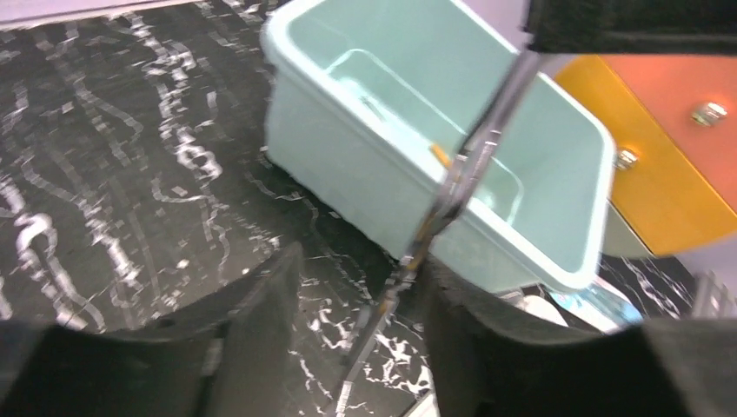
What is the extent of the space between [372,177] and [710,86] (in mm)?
304

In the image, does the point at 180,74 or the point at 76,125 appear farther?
the point at 180,74

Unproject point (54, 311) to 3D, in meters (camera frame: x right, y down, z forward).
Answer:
(-0.206, 0.067, 0.248)

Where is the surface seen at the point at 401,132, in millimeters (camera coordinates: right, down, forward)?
(47, -96, 453)

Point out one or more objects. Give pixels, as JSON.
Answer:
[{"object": "metal scissor-handled forceps", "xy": [453, 182]}]

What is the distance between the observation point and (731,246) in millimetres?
576

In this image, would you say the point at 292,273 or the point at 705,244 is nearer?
the point at 292,273

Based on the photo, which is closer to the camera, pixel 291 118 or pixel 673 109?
pixel 291 118

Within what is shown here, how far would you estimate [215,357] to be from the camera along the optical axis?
0.069 metres

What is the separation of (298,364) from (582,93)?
38.6cm

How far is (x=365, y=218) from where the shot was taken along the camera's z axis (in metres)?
0.342

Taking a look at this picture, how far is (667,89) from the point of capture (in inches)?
13.39

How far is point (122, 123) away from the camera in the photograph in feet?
1.059

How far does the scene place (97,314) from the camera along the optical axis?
0.845ft

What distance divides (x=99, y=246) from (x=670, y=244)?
1.731 feet

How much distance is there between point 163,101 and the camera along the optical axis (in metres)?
0.348

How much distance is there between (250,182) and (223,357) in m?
0.293

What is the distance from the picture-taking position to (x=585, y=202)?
31.7cm
